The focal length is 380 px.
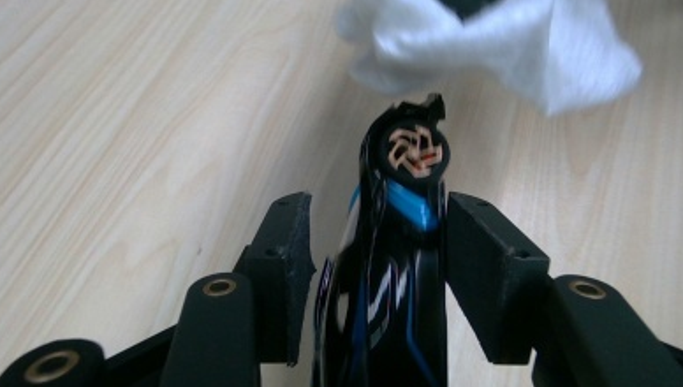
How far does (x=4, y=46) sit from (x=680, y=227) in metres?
0.355

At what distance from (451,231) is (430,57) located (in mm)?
42

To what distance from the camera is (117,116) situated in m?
0.192

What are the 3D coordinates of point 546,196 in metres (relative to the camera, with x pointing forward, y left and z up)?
(0.181, -0.098, -0.001)

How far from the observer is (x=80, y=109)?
193 mm

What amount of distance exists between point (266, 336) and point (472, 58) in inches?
3.06

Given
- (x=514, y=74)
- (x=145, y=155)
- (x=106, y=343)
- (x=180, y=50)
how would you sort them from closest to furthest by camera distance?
(x=514, y=74) → (x=106, y=343) → (x=145, y=155) → (x=180, y=50)

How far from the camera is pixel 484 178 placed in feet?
0.604

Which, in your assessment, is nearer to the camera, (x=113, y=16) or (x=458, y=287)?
(x=458, y=287)

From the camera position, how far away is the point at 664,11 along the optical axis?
22.8 centimetres

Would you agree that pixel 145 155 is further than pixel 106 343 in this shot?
Yes

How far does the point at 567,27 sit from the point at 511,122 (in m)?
0.092

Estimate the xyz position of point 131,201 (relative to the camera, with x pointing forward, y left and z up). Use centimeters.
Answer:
(17.6, 9.7, -0.4)

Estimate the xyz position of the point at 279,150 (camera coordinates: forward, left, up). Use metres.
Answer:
(0.187, 0.030, 0.021)

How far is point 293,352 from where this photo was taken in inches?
3.15

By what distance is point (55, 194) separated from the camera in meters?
0.176

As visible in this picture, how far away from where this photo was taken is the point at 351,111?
0.645 ft

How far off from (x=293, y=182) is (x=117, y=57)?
12.2 cm

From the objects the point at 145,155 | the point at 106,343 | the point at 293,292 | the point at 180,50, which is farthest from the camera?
the point at 180,50

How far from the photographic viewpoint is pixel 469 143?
0.191m

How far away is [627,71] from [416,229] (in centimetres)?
9.0

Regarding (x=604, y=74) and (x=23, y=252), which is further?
(x=23, y=252)

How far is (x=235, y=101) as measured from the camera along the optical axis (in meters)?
0.197
